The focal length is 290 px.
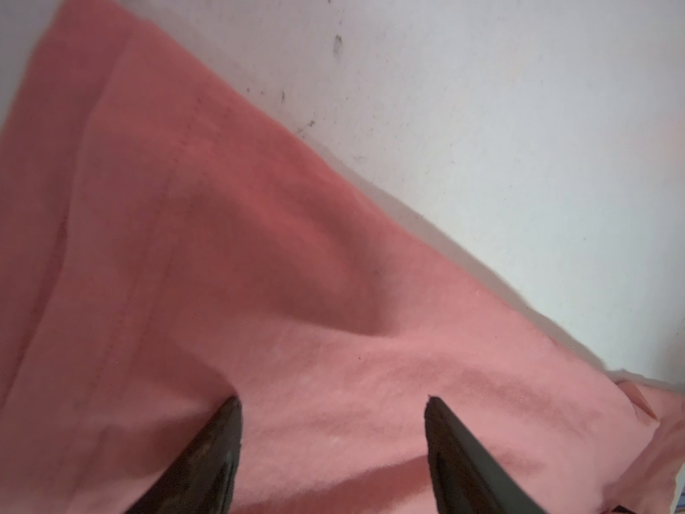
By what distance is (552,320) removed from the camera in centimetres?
18.5

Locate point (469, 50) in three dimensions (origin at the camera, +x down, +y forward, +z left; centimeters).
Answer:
(-7.7, 11.6, -5.1)

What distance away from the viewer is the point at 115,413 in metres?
0.078

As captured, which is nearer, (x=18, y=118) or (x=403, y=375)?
(x=18, y=118)

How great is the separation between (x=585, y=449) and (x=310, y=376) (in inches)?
9.73

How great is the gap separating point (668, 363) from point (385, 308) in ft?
1.343

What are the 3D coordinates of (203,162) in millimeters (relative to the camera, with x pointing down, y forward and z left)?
(-23, 74, 37)

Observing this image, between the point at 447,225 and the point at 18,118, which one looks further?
the point at 447,225

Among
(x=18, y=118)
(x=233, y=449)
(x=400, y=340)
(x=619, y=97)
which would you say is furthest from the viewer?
(x=619, y=97)

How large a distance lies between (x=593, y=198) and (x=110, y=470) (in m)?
0.261

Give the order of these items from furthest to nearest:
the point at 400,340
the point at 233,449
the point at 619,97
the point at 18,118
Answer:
1. the point at 619,97
2. the point at 400,340
3. the point at 233,449
4. the point at 18,118

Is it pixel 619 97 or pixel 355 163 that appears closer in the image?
pixel 355 163

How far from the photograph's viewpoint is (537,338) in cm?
16.2

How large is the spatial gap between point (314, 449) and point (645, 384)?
0.360m

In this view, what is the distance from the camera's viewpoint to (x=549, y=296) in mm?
179

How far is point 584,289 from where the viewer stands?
0.654 ft

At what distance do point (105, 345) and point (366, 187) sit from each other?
90 mm

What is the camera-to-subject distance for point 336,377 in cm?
11.2

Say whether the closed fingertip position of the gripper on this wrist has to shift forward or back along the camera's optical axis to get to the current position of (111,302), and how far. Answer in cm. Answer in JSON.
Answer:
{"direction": "back", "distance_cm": 2.2}

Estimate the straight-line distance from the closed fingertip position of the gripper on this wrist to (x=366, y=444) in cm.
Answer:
4.4

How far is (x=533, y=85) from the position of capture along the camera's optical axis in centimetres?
13.8

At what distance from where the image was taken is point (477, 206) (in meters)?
0.135

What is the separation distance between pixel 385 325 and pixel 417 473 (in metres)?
0.080

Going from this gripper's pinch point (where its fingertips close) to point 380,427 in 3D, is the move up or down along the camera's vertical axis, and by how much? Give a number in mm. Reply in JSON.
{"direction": "down", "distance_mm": 21}

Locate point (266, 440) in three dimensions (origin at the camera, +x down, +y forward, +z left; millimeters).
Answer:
(63, 105, 28)

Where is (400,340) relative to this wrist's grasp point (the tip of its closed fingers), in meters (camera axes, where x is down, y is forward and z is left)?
(-0.017, 0.027, -0.028)

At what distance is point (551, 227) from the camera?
0.545 ft
